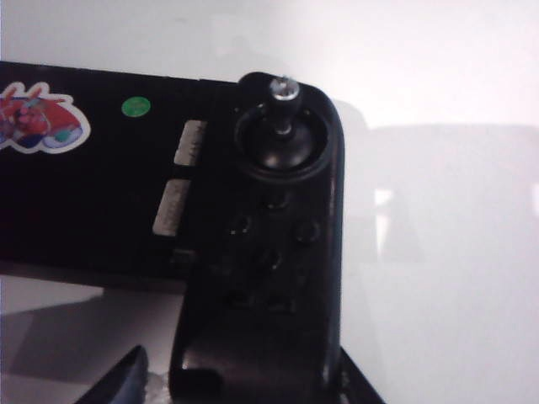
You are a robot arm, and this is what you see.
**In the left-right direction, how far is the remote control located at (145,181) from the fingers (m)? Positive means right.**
-0.032

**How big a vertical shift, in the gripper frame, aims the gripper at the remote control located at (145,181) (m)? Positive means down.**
-0.024

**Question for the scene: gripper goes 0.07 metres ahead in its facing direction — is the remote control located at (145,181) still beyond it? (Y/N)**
N

